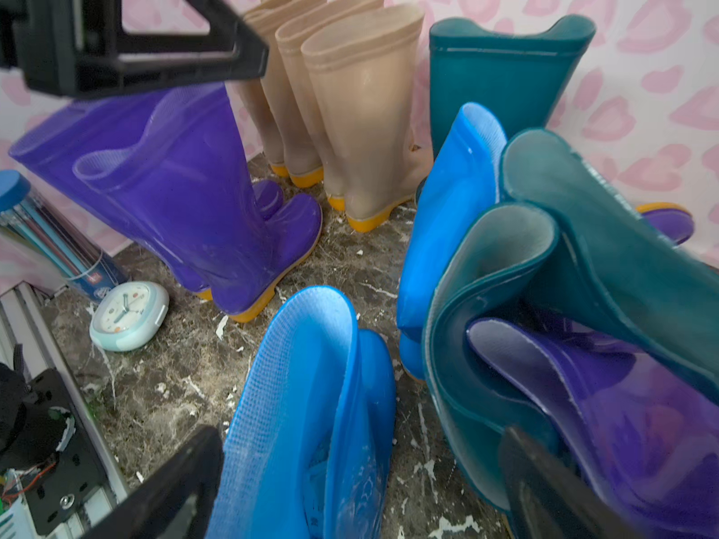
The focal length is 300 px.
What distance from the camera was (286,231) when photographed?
48.2 centimetres

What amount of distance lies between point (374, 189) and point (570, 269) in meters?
0.339

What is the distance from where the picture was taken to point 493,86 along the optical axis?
33.5 cm

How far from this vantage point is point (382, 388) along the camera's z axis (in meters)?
0.341

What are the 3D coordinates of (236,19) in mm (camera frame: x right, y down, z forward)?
(-54, -102, 132)

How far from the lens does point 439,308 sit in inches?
6.54

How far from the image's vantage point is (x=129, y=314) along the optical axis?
0.451 m

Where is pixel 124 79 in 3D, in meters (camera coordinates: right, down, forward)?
(-0.092, -0.069, 0.117)

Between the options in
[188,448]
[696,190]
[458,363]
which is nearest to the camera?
[188,448]

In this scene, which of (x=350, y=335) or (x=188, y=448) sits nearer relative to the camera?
(x=188, y=448)

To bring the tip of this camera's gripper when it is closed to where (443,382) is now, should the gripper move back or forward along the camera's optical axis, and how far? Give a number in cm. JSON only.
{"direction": "forward", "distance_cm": 6.6}

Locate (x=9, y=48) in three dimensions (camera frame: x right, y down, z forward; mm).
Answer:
(-118, -69, 101)

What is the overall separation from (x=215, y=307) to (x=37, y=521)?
283 millimetres

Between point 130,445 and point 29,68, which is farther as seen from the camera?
point 130,445

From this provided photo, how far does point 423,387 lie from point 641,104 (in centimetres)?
46.8

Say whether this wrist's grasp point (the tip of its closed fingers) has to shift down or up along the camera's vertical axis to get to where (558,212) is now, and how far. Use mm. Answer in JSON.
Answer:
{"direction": "up", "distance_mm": 79}

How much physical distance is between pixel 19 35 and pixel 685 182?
67.2 centimetres

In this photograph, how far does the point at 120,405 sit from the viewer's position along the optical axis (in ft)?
1.329

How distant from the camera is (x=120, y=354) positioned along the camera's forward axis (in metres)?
0.446

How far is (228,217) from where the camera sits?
34.9 cm

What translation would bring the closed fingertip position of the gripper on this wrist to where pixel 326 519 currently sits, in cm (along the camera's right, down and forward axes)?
(-1.1, 2.9, 0.8)

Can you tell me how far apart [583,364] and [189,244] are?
1.154 feet

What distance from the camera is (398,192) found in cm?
52.0

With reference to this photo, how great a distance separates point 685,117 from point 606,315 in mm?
435

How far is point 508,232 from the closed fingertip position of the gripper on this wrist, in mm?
121

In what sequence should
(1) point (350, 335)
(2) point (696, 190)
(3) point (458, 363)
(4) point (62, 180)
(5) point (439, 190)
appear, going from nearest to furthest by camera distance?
(1) point (350, 335), (3) point (458, 363), (5) point (439, 190), (4) point (62, 180), (2) point (696, 190)

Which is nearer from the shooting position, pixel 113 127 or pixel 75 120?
pixel 75 120
